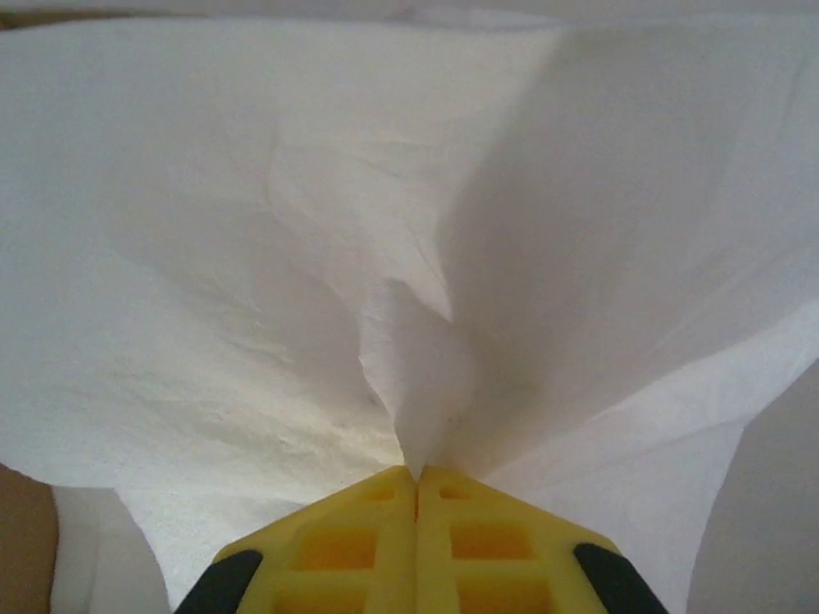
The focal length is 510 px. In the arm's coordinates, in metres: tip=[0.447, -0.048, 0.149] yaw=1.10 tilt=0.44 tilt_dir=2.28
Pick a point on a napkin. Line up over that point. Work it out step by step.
Napkin: pixel (384, 256)
Going straight down, the gripper lands at: (377, 400)
Gap right in the image ≈ 0.003 m
Gap up in the image ≈ 0.049 m
Image right, in the arm's axes = (cos(yaw), sin(yaw)) = (cos(1.10), sin(1.10)) = (0.454, 0.891)
Image up, in the arm's axes = (-sin(yaw), cos(yaw)) = (-0.891, 0.454)
Move = gap right · image right + gap up · image up = 0.003 · (0.454, 0.891) + 0.049 · (-0.891, 0.454) = (-0.042, 0.025) m
Goal = tip + move = (0.447, -0.048) + (-0.042, 0.025) = (0.405, -0.023) m
Length of the move = √((-0.042)² + 0.025²) = 0.049 m
Lined up before moving (within 0.02 m)? 0.049 ≥ 0.02, so no
